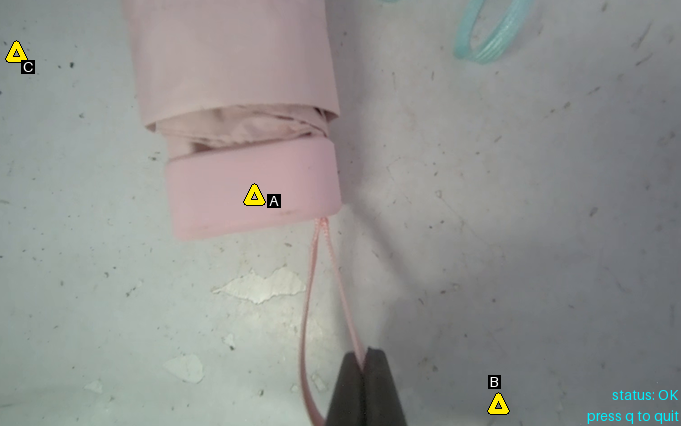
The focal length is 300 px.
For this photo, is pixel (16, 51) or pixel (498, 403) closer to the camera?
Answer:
pixel (498, 403)
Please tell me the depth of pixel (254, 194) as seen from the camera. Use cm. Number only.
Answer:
9.0
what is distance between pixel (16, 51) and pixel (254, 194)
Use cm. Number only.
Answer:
15.9
